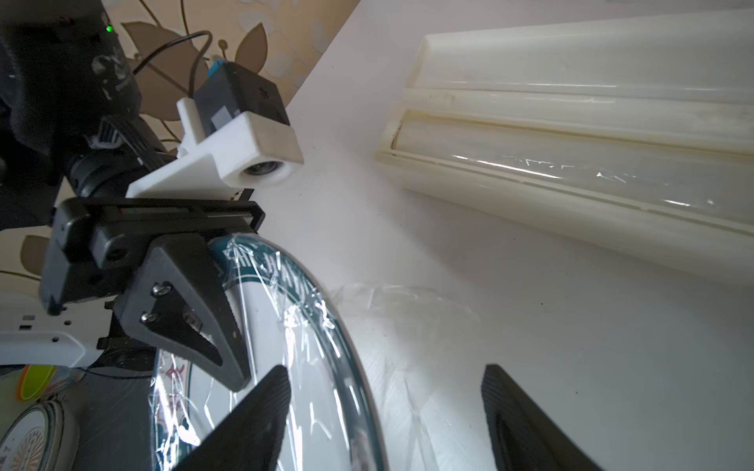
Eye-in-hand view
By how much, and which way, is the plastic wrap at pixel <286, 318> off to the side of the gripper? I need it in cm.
4.2 cm to the left, more or less.
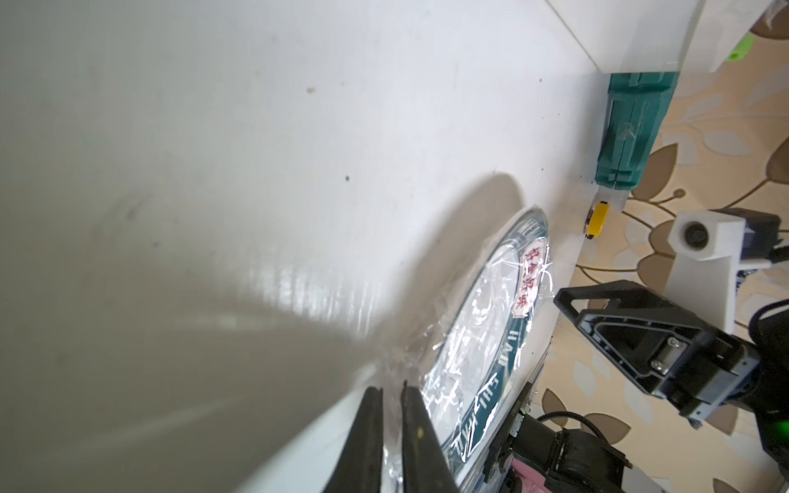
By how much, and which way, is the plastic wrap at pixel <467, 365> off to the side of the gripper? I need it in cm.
4.0 cm to the right, more or less.
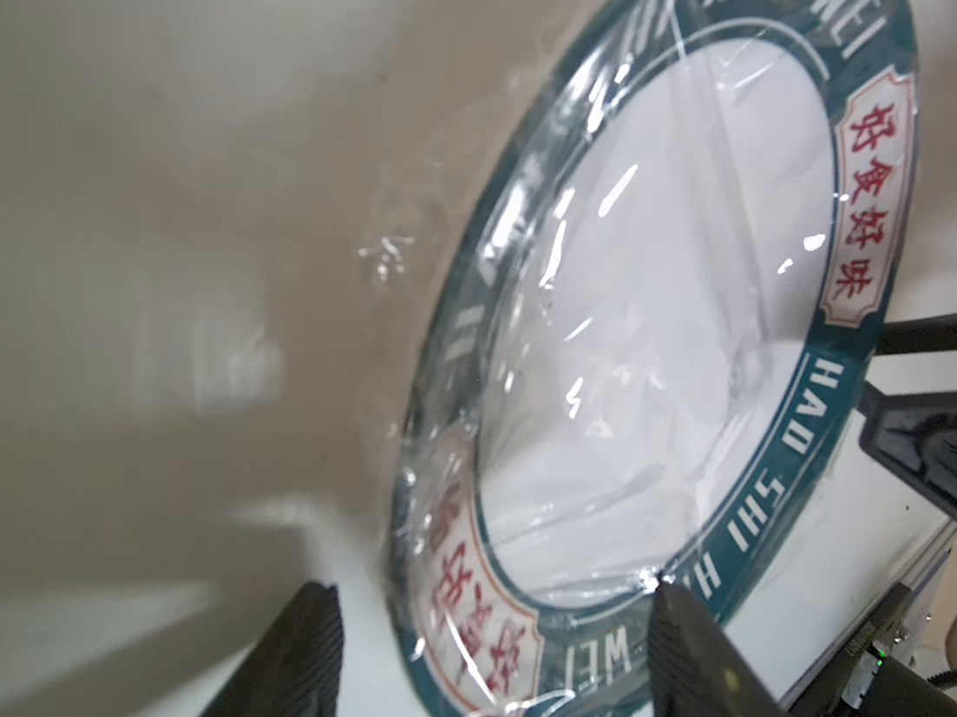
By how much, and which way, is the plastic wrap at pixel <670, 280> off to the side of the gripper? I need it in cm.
3.9 cm to the right, more or less.
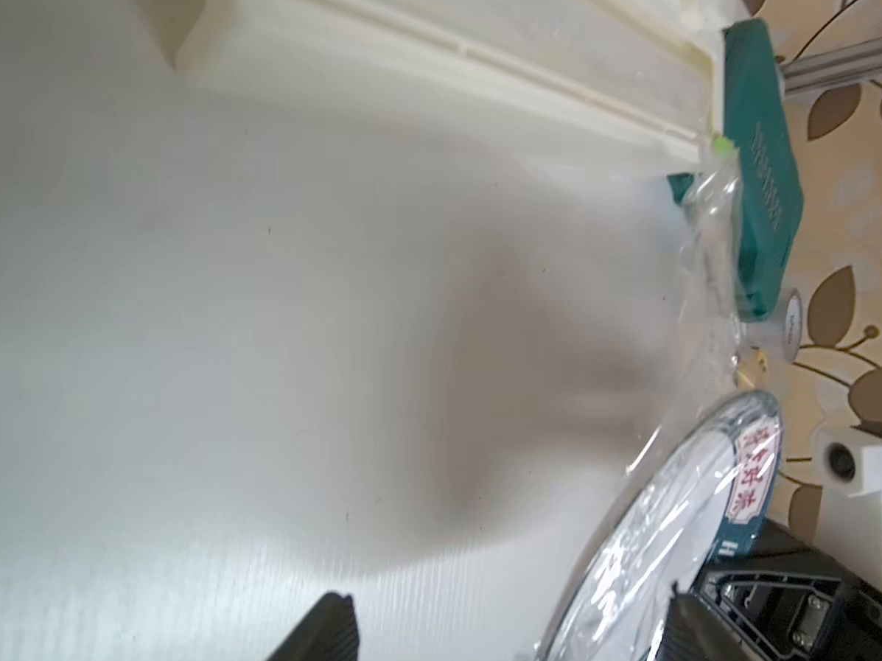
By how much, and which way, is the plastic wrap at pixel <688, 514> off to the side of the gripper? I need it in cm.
7.9 cm to the right, more or less.
